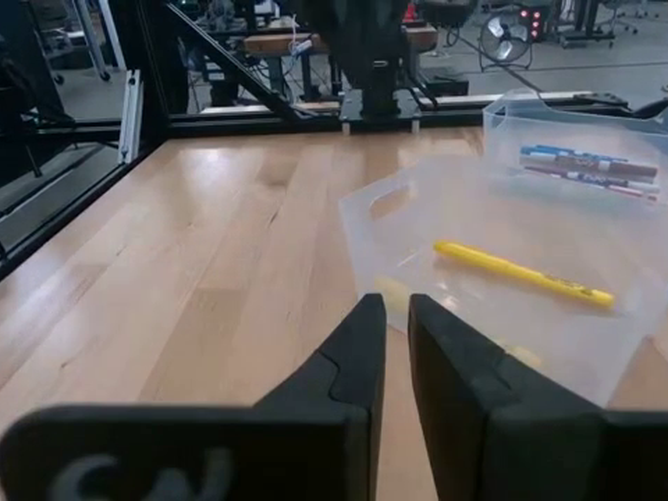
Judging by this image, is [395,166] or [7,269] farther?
[395,166]

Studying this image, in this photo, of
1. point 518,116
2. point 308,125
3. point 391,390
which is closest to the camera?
point 391,390

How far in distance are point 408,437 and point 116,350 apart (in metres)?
0.211

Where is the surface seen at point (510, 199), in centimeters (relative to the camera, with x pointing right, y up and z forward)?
(18.8, 5.4, 47.3)

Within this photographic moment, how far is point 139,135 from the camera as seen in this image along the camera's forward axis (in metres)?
0.766

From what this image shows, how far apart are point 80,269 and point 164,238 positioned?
0.081m

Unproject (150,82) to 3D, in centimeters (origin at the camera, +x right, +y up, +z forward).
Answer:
(-29.9, 27.5, 74.6)

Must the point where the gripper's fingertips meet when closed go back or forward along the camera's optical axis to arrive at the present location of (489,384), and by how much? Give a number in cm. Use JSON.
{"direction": "back", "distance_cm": 4.5}

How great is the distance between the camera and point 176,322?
34.5 centimetres

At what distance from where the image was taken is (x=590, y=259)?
1.198ft

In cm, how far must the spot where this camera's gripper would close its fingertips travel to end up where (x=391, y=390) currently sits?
18.1

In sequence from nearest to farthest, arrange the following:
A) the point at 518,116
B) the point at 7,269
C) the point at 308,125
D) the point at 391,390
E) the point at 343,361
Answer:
the point at 343,361 < the point at 391,390 < the point at 7,269 < the point at 518,116 < the point at 308,125

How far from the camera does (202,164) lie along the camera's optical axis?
65.8cm

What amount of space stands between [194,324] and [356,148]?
42.0 centimetres

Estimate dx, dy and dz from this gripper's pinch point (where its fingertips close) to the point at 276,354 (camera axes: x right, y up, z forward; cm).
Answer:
(-5.4, -5.2, 19.8)

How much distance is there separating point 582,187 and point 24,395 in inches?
21.12

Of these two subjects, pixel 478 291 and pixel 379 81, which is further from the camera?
pixel 379 81

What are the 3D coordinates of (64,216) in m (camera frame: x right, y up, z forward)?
(-0.308, 0.039, 0.526)

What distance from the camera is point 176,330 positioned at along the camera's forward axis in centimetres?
33.7

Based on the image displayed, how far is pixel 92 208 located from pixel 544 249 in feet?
1.662

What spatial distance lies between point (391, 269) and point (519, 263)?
4.23 inches

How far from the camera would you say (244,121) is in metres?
0.771

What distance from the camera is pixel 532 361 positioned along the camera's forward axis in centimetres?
27.6

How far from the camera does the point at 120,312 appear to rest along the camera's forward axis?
1.184 ft

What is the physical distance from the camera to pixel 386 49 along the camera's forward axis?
2.090 feet

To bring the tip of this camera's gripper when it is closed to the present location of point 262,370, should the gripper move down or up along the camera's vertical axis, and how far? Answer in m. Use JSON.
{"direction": "down", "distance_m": 0.060}
